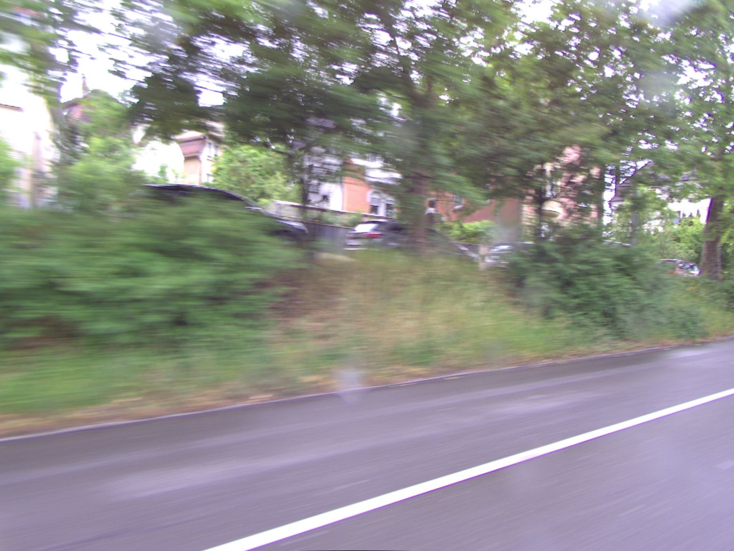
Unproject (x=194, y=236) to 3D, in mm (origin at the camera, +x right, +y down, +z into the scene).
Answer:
(-2366, -514, 6138)

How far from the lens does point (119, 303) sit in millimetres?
6149

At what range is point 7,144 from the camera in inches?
638

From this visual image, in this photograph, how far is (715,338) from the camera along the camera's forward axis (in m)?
13.5

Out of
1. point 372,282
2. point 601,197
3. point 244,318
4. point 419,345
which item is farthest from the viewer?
point 601,197

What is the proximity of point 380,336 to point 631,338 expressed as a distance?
755cm

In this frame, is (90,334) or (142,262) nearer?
(90,334)

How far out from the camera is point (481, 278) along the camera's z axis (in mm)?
12068

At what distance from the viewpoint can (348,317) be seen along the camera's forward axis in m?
8.51

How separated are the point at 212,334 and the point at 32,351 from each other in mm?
2173

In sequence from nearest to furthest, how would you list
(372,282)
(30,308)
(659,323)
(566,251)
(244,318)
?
(30,308) → (244,318) → (372,282) → (566,251) → (659,323)

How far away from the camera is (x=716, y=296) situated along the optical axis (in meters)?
17.1

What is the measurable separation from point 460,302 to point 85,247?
6.92m

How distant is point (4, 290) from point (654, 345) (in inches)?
530

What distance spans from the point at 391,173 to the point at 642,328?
8385 mm

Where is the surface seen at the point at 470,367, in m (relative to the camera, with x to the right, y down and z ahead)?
(1.88, 1.61, 8.25)

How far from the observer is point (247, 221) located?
22.0 ft

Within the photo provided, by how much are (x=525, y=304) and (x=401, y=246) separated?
11.0ft

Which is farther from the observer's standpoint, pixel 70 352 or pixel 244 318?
pixel 244 318

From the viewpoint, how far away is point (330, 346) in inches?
289

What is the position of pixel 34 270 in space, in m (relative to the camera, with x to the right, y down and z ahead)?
(-4.12, -0.06, 5.52)

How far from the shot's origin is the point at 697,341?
12.9 meters

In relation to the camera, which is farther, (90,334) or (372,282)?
(372,282)
